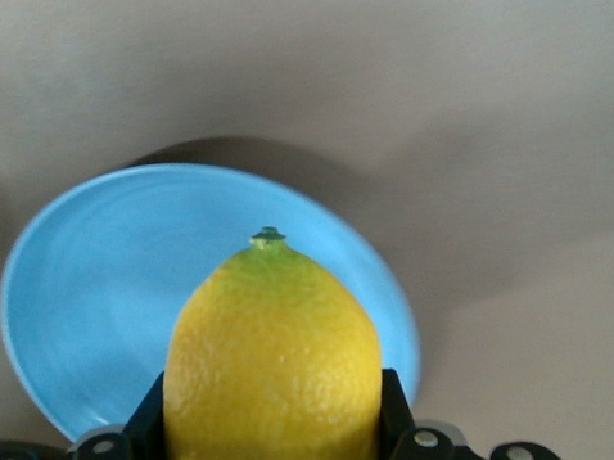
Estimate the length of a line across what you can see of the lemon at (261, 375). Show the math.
True span ≈ 6.0 cm
Edge pixels: (165, 375), (382, 375)
Apparent span = 382 - 165 = 217 px
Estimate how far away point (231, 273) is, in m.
0.15
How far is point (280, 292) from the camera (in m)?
0.14
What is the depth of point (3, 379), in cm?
31.1
